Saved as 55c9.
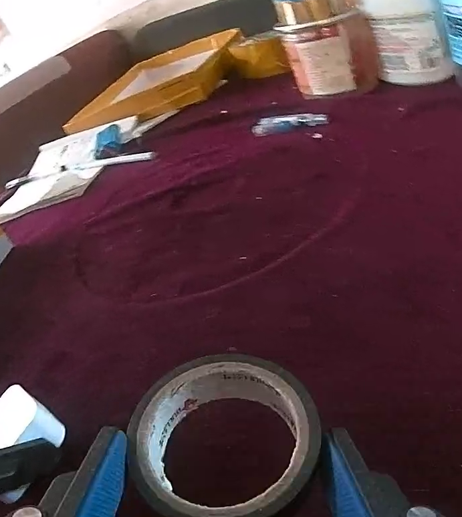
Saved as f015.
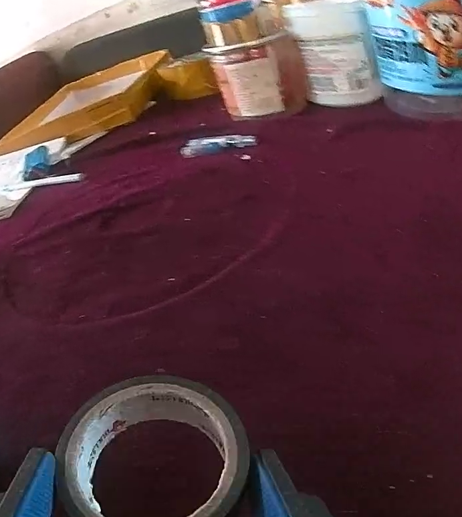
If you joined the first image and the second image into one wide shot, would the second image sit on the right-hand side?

yes

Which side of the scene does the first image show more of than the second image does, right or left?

left

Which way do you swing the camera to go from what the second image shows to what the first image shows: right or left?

left

